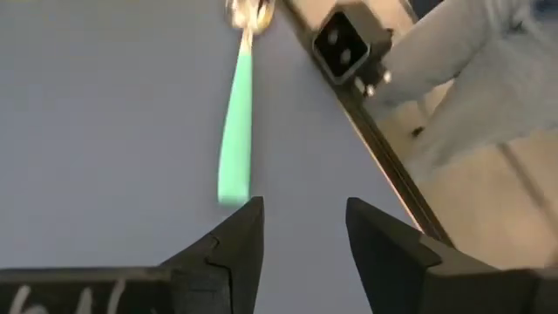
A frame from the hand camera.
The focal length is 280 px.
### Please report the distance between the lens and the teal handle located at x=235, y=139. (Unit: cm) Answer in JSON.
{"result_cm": 18.4}

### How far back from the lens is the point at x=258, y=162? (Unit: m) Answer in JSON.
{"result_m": 0.191}

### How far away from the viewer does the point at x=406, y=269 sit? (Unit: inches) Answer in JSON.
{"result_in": 2.6}

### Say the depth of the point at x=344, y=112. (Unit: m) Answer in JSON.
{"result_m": 0.234}

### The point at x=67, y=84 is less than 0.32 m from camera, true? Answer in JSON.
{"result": true}

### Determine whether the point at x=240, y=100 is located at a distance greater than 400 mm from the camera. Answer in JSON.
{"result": false}

